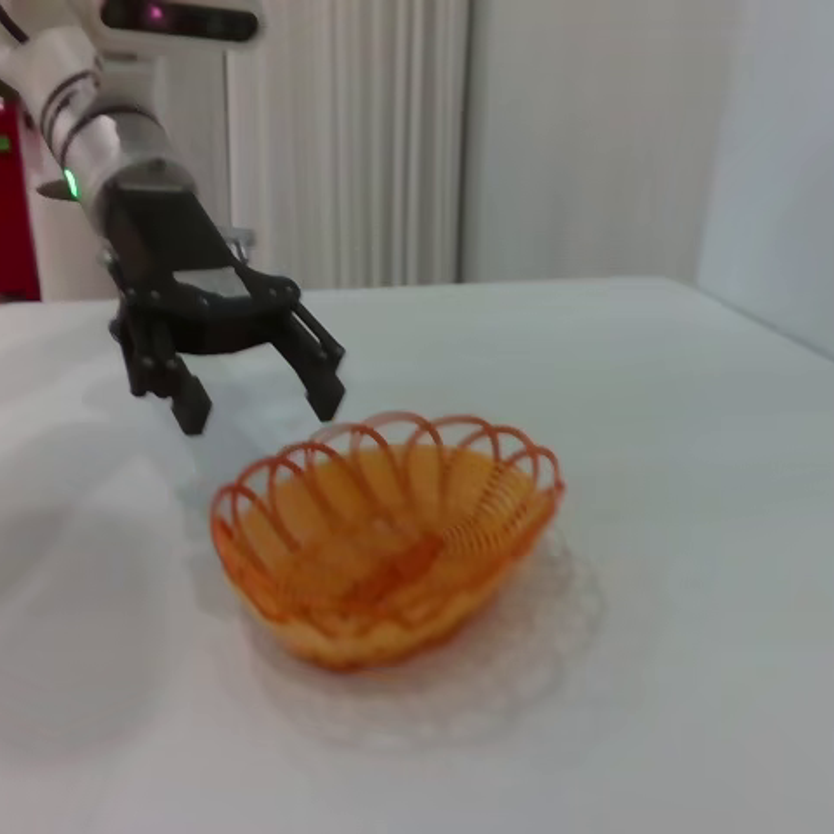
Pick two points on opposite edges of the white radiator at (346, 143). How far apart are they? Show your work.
Real size ≈ 36.6 cm
Edge pixels: (230, 143), (461, 143)
Apparent size = 461 - 230 = 231 px
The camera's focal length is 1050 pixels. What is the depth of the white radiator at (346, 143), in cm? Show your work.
Distance = focal length · real size / apparent size = 1050 · 36.6 / 231 = 166.4 cm
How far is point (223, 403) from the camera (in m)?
0.651
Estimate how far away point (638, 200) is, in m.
1.092
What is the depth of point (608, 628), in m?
0.433
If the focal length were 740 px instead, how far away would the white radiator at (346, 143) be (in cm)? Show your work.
Distance = focal length · real size / apparent size = 740 · 36.6 / 231 = 117.2 cm
